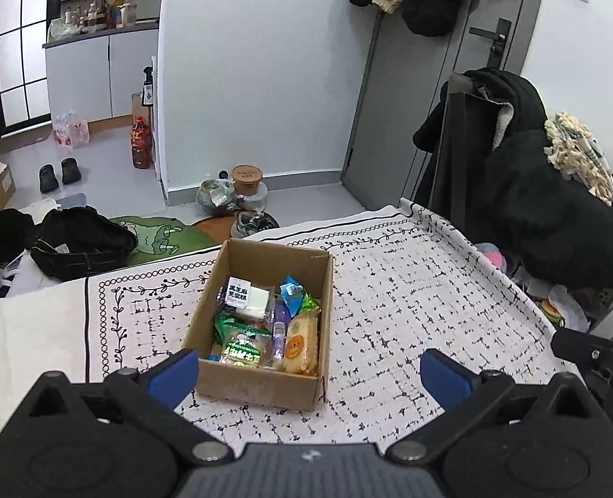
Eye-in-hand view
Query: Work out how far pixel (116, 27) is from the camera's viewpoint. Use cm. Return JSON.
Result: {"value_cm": 174.9}
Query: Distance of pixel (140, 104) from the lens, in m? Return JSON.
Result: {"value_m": 1.617}
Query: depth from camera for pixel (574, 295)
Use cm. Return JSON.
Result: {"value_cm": 60.5}
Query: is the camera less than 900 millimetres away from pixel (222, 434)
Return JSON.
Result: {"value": true}
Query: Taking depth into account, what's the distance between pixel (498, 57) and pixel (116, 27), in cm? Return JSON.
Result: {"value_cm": 235.9}
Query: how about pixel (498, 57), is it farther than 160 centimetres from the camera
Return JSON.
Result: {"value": false}
